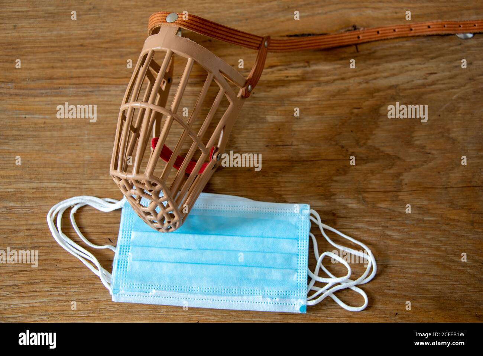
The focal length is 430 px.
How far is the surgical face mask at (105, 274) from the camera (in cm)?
39.0
